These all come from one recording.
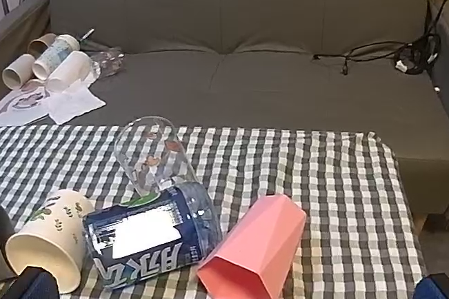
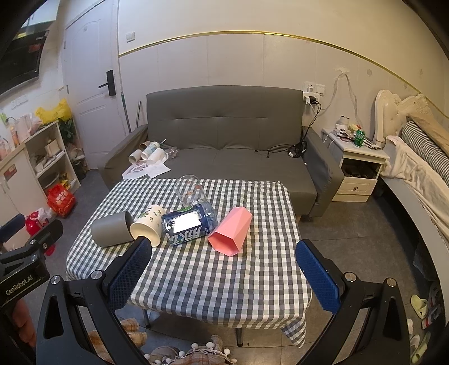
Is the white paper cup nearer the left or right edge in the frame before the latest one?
left
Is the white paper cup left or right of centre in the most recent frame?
left
